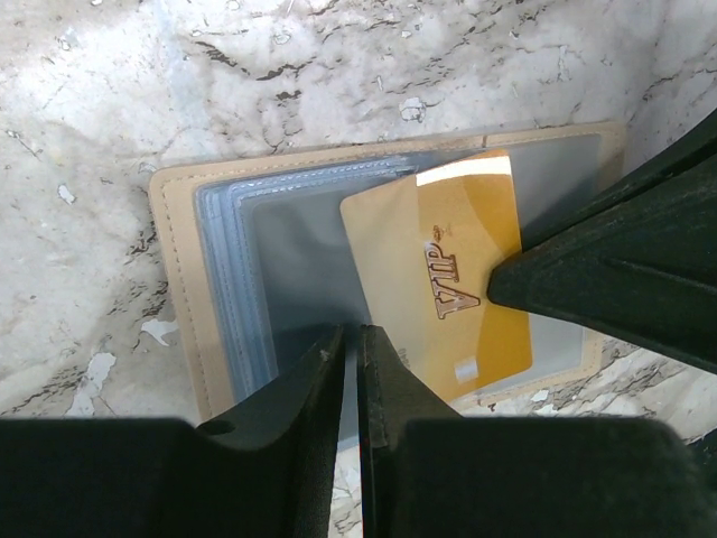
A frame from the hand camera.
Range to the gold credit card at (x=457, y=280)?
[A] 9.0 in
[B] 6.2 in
[B] 6.2 in

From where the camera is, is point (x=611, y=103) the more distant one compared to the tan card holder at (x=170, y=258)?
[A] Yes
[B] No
[A] Yes

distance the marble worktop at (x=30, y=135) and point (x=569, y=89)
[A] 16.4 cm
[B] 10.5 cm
[A] 16.4 cm

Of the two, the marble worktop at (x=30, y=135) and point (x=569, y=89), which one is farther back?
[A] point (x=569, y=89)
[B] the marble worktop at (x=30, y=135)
[A] point (x=569, y=89)

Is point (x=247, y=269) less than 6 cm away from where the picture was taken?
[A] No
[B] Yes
[A] No

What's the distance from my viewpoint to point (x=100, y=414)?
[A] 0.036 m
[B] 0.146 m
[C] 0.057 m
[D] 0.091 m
[B] 0.146 m

